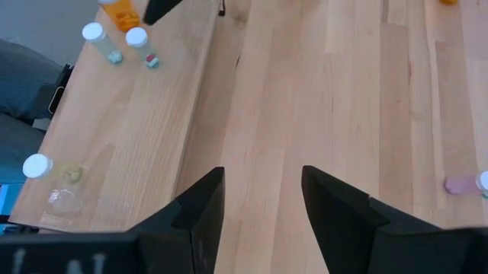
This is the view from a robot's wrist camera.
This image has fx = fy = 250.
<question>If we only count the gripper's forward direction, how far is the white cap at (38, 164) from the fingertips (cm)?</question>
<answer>14.3</answer>
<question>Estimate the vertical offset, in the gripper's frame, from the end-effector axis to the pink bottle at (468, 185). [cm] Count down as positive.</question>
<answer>+11.3</answer>
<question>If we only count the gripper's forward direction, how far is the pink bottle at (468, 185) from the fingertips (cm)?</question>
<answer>17.6</answer>
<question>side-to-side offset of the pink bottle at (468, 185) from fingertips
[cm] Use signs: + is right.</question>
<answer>+27.8</answer>
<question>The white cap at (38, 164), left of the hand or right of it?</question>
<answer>left</answer>
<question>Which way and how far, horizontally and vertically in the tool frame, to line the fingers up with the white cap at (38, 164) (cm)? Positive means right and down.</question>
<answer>(-23.6, +6.6)</answer>
